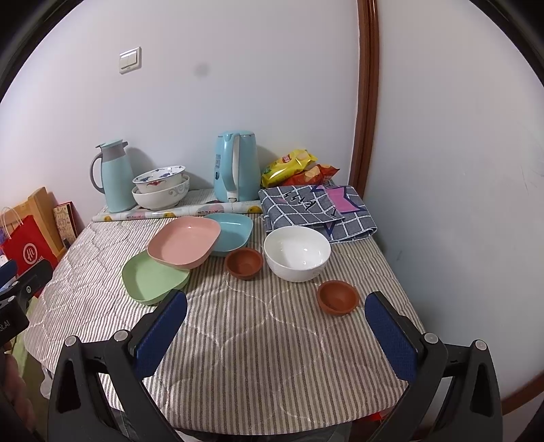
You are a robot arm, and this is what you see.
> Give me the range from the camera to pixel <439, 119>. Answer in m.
Around 0.31 m.
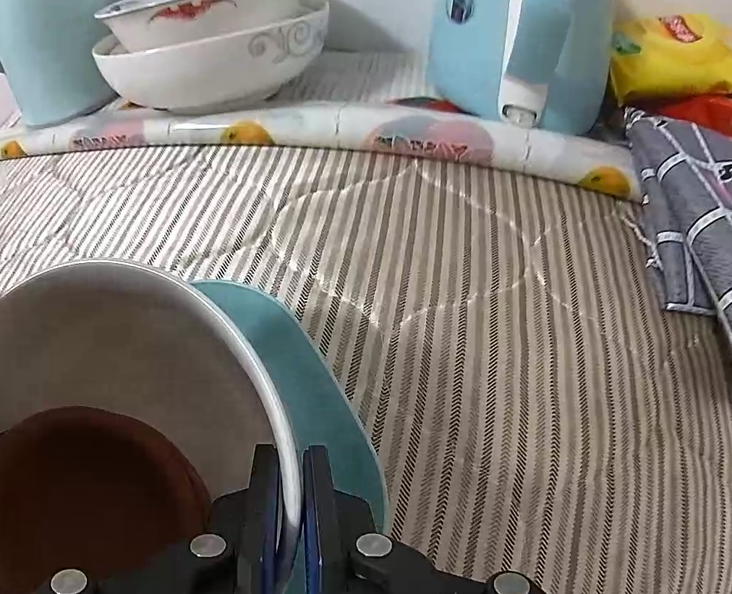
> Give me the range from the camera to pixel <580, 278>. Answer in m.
Around 0.23 m.
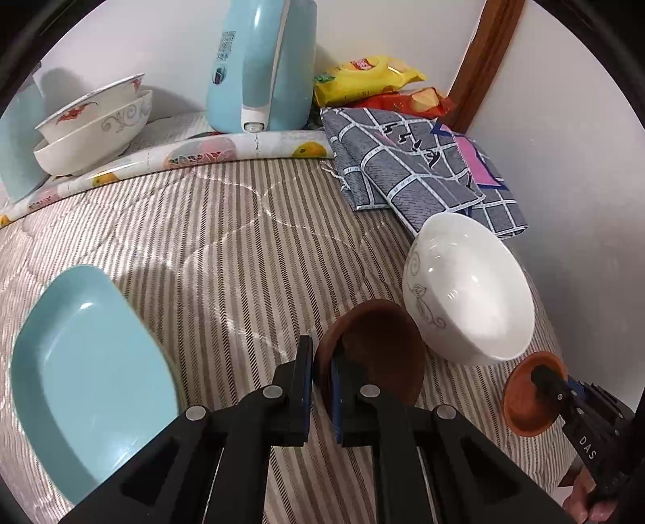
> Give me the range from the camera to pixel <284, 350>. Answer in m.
Around 0.16 m.
